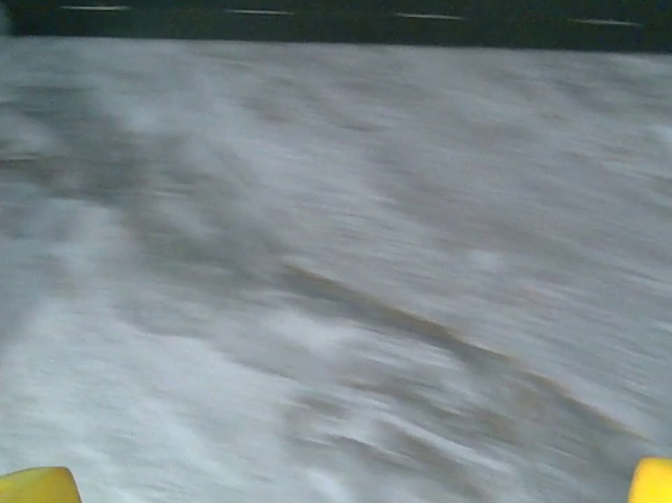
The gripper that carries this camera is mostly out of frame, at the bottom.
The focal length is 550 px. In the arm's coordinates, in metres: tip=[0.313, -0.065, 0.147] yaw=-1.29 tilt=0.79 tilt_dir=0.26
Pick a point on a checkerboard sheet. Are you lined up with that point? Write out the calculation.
Checkerboard sheet: pixel (352, 6)
Going straight down, the gripper lands at: (343, 488)
Gap right in the picture ≈ 0.003 m
Gap up in the picture ≈ 0.210 m
Picture right, in the arm's axes = (cos(yaw), sin(yaw)) = (cos(-1.29), sin(-1.29)) = (0.277, -0.961)
Picture up, in the arm's axes = (-sin(yaw), cos(yaw)) = (0.961, 0.277)
Move = gap right · picture right + gap up · picture up = 0.003 · (0.277, -0.961) + 0.210 · (0.961, 0.277) = (0.203, 0.055) m
Goal = tip + move = (0.313, -0.065) + (0.203, 0.055) = (0.516, -0.010) m
Length of the move = √(0.203² + 0.055²) = 0.210 m
Lined up (within 0.02 m)? 0.210 ≥ 0.02, so no
